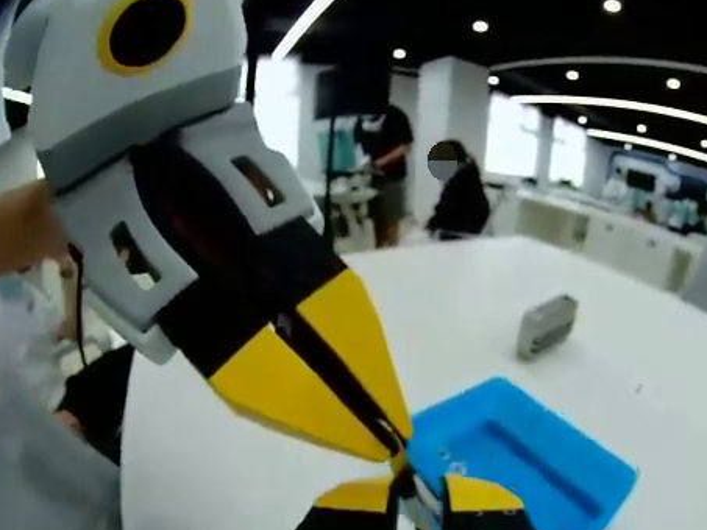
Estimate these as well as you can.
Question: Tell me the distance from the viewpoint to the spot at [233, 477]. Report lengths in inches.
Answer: I'd say 9.3 in.

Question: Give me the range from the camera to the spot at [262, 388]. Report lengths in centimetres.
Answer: Around 7.2 cm.

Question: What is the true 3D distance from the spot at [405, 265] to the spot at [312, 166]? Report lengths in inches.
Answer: My estimate is 133.1 in.

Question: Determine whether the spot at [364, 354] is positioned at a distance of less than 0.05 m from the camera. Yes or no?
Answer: no

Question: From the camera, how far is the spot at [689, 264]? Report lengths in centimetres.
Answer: The spot at [689, 264] sits about 154.0 cm away.

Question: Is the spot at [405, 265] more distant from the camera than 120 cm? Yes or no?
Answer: no

